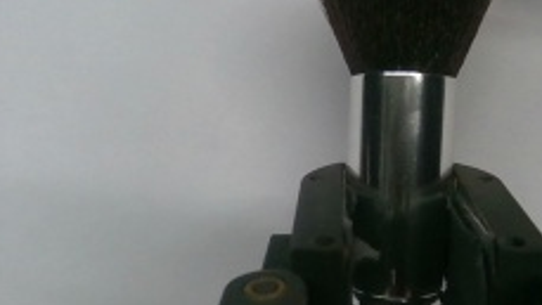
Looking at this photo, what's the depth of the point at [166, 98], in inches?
5.8 in
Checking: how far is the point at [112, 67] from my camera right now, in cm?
15.2 cm
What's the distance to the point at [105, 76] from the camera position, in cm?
15.2 cm
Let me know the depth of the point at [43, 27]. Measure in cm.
15.8 cm
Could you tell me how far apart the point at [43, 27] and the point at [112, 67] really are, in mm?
24 mm
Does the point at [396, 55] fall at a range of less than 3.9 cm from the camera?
No
